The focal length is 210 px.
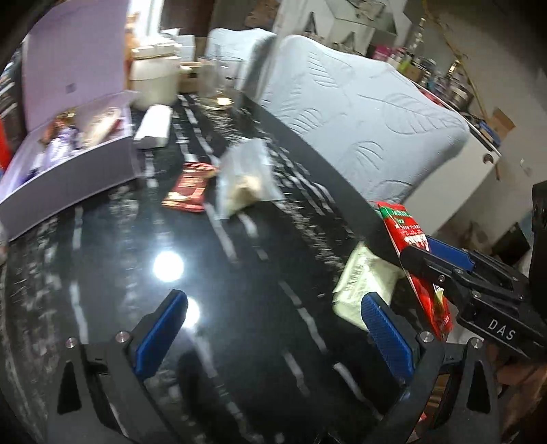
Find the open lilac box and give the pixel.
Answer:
[68,171]

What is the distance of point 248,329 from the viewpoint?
14.5 cm

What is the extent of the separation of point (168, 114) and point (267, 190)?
0.830 feet

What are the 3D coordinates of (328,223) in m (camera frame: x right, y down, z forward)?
(0.064, -0.009, 0.233)

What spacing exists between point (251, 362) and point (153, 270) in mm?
107

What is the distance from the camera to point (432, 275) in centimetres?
10.3

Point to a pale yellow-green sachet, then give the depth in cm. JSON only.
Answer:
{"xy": [362, 283], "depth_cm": 17.8}

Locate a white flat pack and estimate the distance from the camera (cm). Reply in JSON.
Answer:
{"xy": [154, 126], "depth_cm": 24.7}

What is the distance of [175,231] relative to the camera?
0.18 meters

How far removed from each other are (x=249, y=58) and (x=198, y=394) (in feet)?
2.26

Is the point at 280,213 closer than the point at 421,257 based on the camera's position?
No

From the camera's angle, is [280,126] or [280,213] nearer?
[280,213]

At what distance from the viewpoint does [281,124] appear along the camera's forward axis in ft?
1.22

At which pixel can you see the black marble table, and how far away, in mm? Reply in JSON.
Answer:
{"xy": [239, 273], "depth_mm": 172}

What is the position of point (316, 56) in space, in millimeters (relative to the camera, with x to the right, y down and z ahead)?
(97, -387, 337)

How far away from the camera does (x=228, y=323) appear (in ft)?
0.47

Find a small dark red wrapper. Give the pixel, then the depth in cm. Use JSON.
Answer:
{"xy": [188, 188], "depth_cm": 20.4}

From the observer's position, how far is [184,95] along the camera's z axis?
39.1 centimetres

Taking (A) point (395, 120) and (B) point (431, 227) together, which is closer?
(A) point (395, 120)

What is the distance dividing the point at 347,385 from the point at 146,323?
0.15m

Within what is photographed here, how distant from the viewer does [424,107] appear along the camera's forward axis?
0.23 m

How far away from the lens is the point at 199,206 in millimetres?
200

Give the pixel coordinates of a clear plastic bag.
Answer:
(246, 181)
